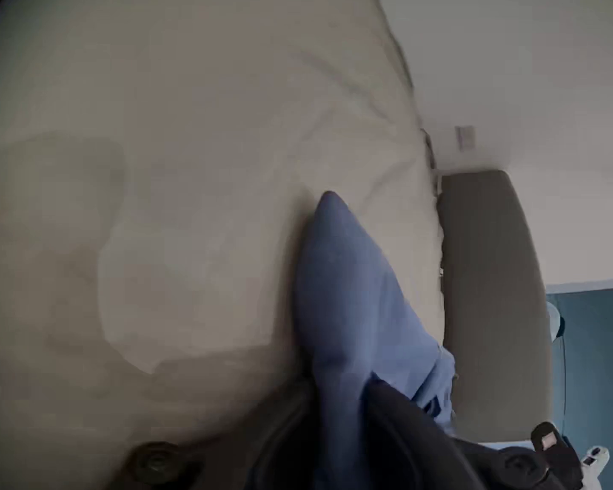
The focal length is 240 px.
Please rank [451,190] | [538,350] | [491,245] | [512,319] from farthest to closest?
[451,190], [491,245], [512,319], [538,350]

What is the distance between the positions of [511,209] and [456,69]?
799 mm

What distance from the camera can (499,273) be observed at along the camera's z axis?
832 mm

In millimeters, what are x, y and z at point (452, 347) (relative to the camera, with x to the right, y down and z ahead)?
(565, 400, 770)

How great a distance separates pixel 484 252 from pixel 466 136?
71.2 centimetres

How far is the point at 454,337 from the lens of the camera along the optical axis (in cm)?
79.0

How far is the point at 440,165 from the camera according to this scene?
1338 mm

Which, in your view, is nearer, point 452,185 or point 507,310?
point 507,310

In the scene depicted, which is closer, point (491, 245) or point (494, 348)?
point (494, 348)

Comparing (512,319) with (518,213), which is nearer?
(512,319)

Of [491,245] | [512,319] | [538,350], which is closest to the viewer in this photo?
[538,350]

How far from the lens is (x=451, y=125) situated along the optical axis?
110.4cm

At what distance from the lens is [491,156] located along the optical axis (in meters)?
1.125

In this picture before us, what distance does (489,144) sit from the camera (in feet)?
3.537

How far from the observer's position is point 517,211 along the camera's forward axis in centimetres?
94.0

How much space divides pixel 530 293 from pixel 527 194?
0.785 meters

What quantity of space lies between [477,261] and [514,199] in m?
0.502

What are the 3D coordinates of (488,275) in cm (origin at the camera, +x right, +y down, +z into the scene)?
(80.0, 12.2, 85.7)

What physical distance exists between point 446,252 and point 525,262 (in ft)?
1.306

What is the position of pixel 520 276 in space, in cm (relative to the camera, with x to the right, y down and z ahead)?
(92.6, 12.0, 76.3)

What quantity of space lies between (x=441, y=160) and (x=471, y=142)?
0.228 metres

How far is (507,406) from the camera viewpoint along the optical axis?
0.510 m

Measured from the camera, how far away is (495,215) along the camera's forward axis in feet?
3.284
